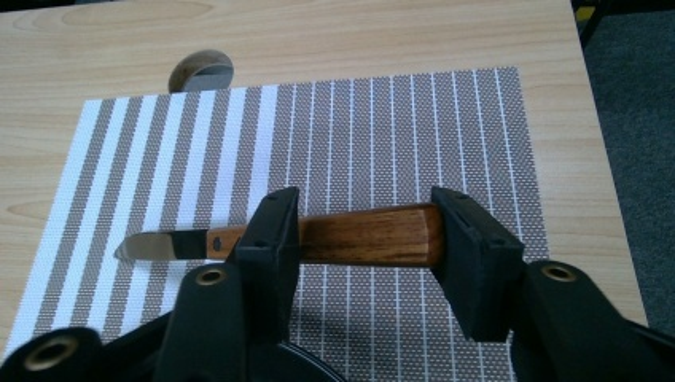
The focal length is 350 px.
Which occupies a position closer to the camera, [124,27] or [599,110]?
[124,27]

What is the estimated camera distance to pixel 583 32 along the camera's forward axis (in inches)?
31.56

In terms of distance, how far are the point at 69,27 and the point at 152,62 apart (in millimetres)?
98

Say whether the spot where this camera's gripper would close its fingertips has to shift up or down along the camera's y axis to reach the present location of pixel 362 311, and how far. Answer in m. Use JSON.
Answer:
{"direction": "down", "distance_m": 0.055}

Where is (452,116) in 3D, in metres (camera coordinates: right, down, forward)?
(0.069, -0.044, 0.206)

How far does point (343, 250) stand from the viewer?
0.104 meters

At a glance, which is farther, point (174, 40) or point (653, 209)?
point (653, 209)

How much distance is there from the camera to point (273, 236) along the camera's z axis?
77 millimetres

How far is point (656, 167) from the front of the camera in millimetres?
799

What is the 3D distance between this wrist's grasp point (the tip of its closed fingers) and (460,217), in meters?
0.035

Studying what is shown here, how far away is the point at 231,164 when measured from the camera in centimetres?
21.9

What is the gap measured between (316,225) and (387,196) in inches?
3.50

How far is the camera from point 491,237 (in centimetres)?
7.4

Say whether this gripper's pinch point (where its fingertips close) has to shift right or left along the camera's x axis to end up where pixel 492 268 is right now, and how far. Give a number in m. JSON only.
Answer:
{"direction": "right", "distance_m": 0.024}

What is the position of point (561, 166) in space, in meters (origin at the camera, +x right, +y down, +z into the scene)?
(0.122, -0.013, 0.187)

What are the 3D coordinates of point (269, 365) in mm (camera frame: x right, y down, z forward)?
(-30, 79, 156)

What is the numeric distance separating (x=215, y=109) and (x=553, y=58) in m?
0.218

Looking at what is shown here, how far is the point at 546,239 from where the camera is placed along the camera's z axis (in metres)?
0.176

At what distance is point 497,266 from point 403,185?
0.127 m

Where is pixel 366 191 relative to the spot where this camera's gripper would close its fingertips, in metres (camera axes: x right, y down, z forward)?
(0.008, -0.006, 0.087)

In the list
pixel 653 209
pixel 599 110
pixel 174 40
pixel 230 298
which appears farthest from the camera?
pixel 599 110

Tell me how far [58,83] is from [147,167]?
0.401 ft

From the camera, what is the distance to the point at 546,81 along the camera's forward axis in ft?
0.672

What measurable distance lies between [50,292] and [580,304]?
0.874ft

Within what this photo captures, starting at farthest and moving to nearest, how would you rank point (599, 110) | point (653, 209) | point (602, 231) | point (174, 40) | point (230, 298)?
point (599, 110) → point (653, 209) → point (174, 40) → point (602, 231) → point (230, 298)

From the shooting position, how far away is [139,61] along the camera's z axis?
0.263 m
